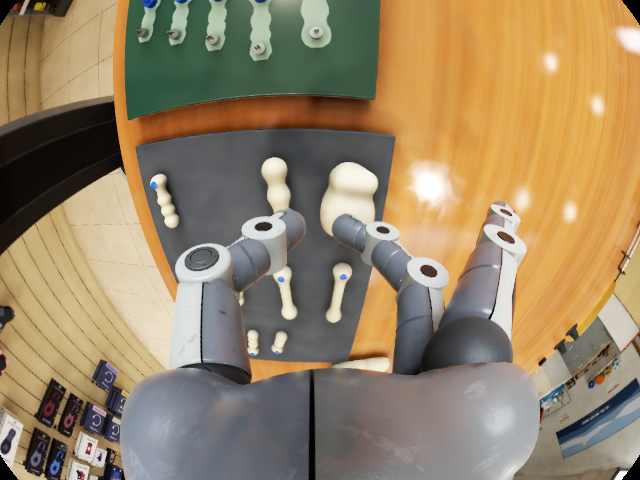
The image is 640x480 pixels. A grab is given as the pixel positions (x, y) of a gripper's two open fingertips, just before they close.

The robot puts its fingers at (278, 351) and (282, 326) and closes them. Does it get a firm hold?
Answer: Yes

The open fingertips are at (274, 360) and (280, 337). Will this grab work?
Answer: No

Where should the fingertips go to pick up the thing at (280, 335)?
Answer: [[269, 337], [289, 342]]

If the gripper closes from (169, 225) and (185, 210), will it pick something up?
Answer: Yes

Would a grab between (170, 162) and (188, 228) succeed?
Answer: No

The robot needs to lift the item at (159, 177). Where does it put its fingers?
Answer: [[147, 191], [191, 207]]

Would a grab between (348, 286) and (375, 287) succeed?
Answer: No

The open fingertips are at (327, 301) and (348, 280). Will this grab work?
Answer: No

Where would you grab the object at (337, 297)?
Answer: [[324, 290], [350, 291]]

